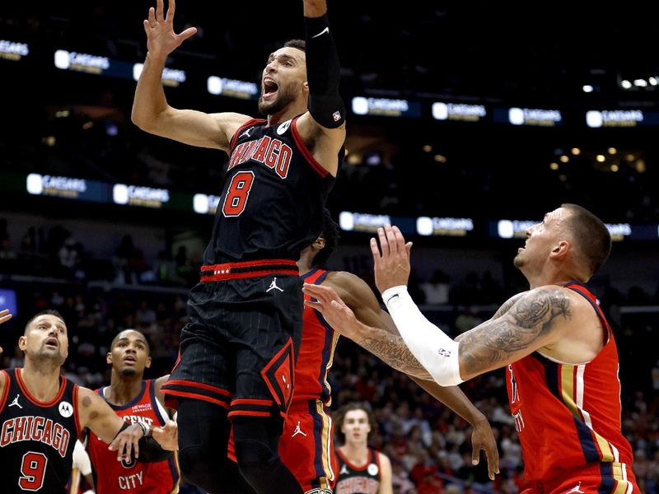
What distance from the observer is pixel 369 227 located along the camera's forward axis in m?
22.2

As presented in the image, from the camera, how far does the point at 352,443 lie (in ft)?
29.8

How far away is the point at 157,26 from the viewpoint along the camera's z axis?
4.39 m

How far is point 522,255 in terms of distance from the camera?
14.1 feet

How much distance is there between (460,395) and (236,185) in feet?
5.96

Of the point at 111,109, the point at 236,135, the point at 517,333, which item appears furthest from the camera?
the point at 111,109

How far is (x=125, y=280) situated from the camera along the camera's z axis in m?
18.9

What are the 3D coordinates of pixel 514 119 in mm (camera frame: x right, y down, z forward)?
(4840, -3331, 23844)

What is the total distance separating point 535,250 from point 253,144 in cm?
140

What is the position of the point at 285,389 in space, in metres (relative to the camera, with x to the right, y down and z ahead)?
(-0.19, 0.60, 3.85)

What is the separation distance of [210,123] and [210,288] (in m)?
0.99

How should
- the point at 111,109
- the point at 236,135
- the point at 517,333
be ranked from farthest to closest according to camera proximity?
1. the point at 111,109
2. the point at 236,135
3. the point at 517,333

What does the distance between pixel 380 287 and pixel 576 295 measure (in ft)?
2.76

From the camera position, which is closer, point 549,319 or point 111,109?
point 549,319

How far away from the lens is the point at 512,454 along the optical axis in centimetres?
1625

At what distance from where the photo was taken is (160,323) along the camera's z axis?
57.5ft

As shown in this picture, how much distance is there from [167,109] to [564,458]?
248 centimetres

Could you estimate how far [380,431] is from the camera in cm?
1631

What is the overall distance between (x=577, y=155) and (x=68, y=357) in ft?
54.6

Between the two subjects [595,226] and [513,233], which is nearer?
[595,226]

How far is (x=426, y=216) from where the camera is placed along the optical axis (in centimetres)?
2322

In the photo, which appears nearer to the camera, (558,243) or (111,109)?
(558,243)

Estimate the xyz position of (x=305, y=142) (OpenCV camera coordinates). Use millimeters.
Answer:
(-110, -476, 4129)
